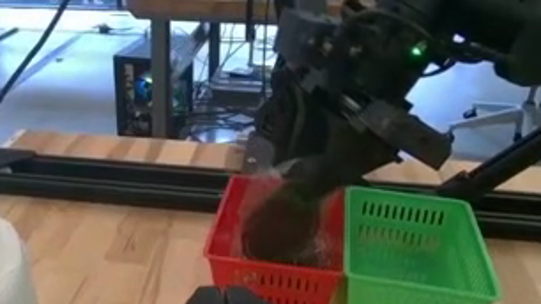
Prompt: Farther one, pixel [432, 18] or pixel [168, 294]?
Response: Pixel [168, 294]

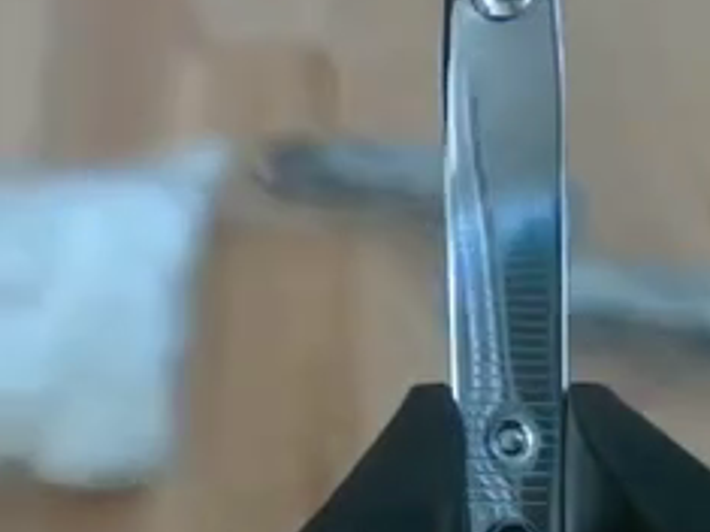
Prompt: Farther one, the slim silvery metal nail clipper at pixel [503, 225] or pixel [288, 503]?
Response: Pixel [288, 503]

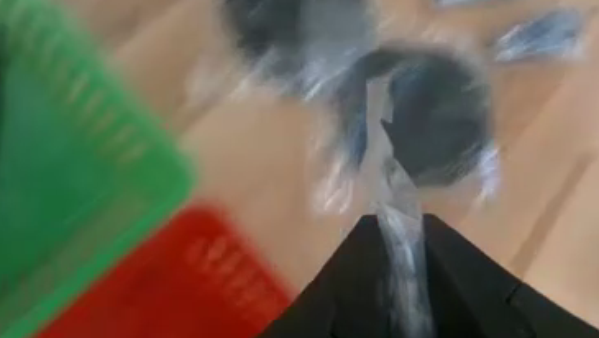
Prompt: Farther one, pixel [360, 306] or pixel [557, 10]?
Response: Pixel [557, 10]

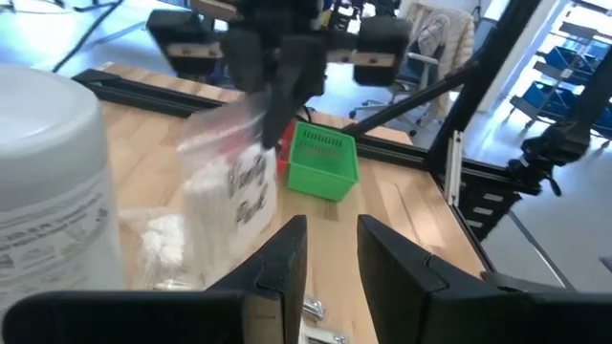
Prompt: Farther one, pixel [134, 41] or pixel [166, 145]?
Response: Pixel [134, 41]

